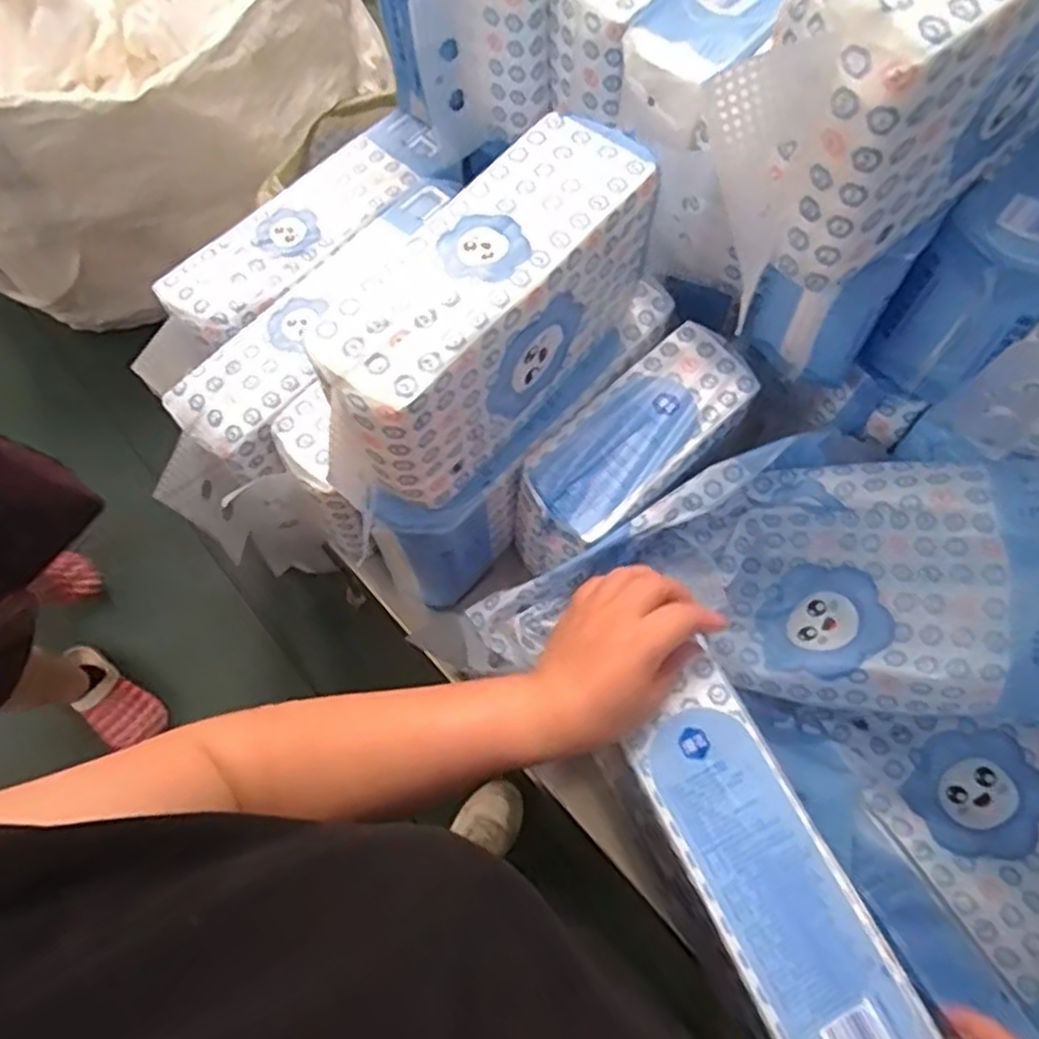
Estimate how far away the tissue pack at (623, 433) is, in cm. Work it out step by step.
Edge pixels: (515, 546), (737, 352)
Physical span ~ 25.9 cm
Span in the image = sqrt((737 - 515)**2 + (546 - 352)**2) = 295 px
Focal length ~ 770 px
Depth = focal length * physical span / span in the image = 770 * 25.9 / 295 = 67.6 cm
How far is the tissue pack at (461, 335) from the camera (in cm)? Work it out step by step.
Edge pixels: (353, 458), (653, 158)
Physical span ~ 30.8 cm
Span in the image = sqrt((653 - 353)**2 + (458 - 158)**2) = 424 px
Depth = focal length * physical span / span in the image = 770 * 30.8 / 424 = 55.9 cm
